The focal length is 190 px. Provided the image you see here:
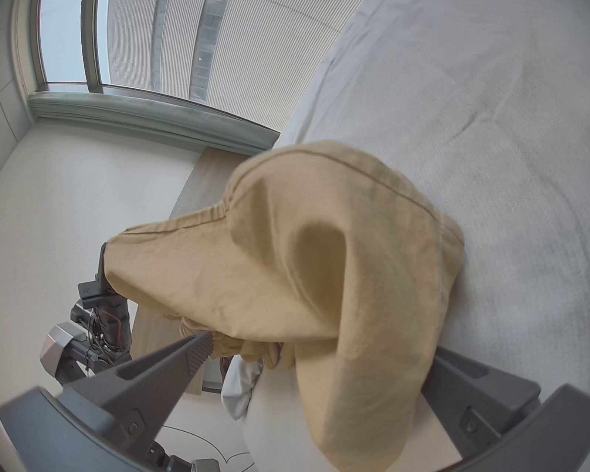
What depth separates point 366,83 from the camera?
0.797 ft

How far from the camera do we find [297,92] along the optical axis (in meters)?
1.016

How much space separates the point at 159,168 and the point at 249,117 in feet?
2.382

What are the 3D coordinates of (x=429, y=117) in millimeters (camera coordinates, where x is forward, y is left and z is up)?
(124, -113, 101)

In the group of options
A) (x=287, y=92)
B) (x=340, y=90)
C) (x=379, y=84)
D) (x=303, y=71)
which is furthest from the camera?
(x=287, y=92)

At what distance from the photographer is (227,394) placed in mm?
356

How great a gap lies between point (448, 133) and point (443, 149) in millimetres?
14

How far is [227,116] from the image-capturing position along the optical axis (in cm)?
114.1

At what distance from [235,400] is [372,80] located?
0.699 m

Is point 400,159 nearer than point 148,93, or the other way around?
point 400,159

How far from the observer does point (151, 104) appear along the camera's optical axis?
36.48 inches

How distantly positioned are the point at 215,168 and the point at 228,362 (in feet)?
3.799

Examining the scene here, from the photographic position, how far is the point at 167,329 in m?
0.772

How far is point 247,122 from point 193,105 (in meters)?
0.407

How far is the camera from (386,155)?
17.1 centimetres

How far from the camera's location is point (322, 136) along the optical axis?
0.368 metres

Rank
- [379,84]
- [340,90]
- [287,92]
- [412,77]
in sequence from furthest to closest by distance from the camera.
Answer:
[287,92], [340,90], [379,84], [412,77]

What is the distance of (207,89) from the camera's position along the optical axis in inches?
40.22

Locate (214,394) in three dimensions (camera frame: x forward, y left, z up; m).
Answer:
(0.768, 0.423, -0.817)

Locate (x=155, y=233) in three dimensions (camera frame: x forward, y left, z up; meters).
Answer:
(0.194, 0.162, 0.004)

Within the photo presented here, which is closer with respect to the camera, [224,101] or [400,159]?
[400,159]

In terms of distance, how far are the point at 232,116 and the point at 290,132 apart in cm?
65.9

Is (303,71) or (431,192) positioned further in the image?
(303,71)
